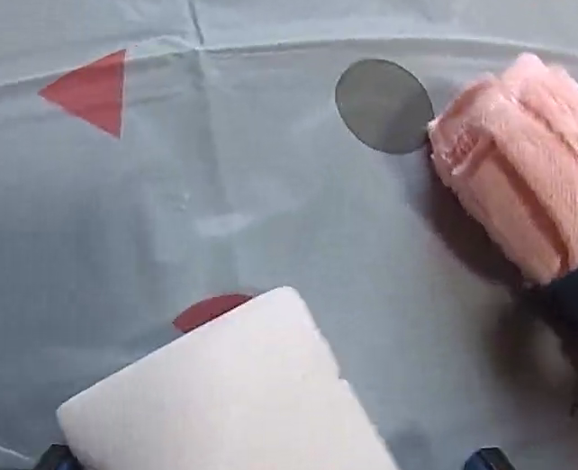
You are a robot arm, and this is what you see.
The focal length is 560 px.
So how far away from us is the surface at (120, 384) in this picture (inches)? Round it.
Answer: Estimated at 4 inches.
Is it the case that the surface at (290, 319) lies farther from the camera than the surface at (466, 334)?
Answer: no
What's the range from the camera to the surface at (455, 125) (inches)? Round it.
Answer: The camera is 5 inches from the surface at (455, 125).
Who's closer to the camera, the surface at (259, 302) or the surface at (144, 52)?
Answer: That's the surface at (259, 302).
